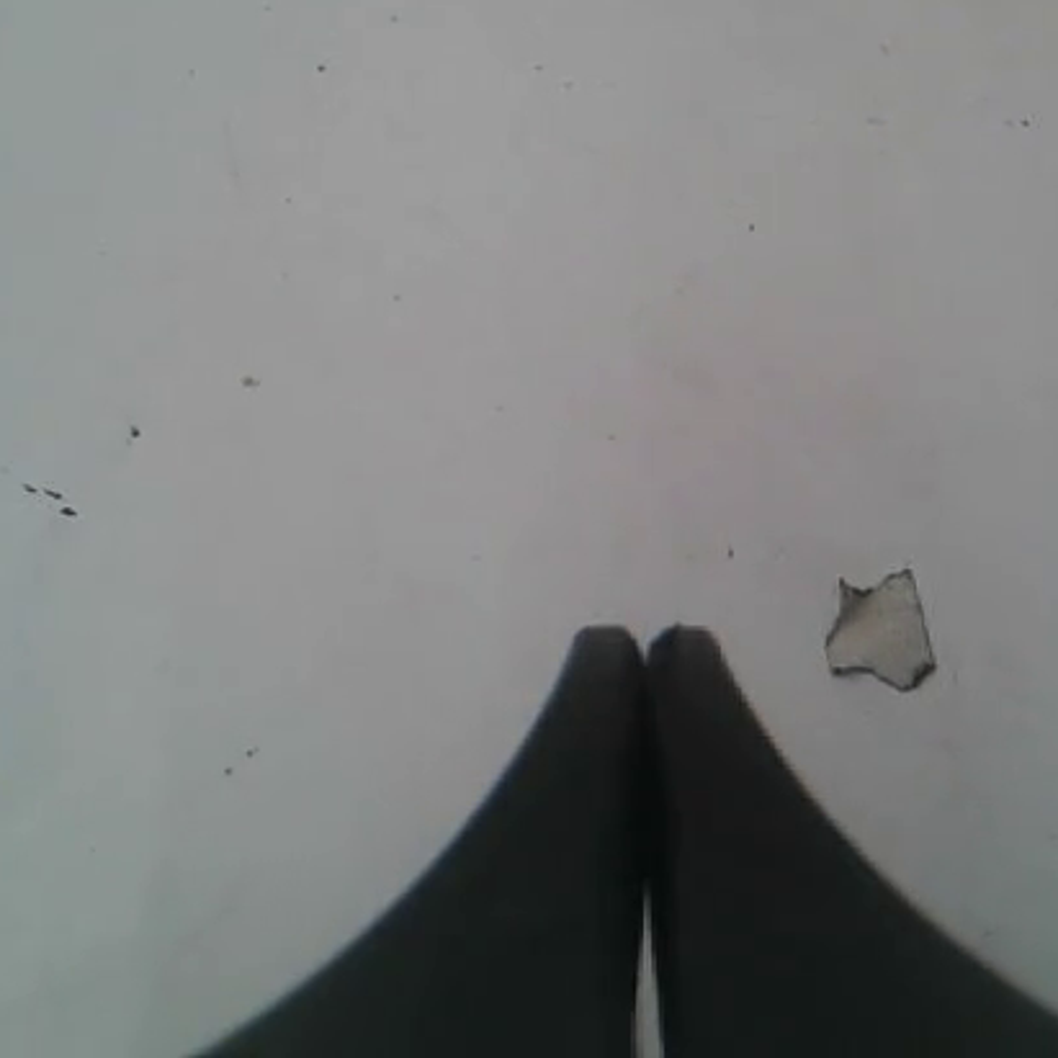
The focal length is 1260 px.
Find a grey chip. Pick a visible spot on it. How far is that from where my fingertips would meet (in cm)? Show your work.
Where the fingertips would meet: pixel (647, 722), depth: about 12.0 cm
Grey chip: pixel (881, 629), depth: about 22.3 cm
Forward = object depth - fingertip depth = 22.3 - 12.0 = 10.3 cm
Right of the fingertips: about 4.3 cm
Down from the fingertips: about 1.1 cm
Total distance = sqrt(forward^2 + right^2 + down^2) = sqrt(10.3^2 + 4.3^2 + 1.1^2) = 11.2 cm
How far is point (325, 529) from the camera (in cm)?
20.7
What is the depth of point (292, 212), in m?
0.232
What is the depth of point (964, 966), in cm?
6.7
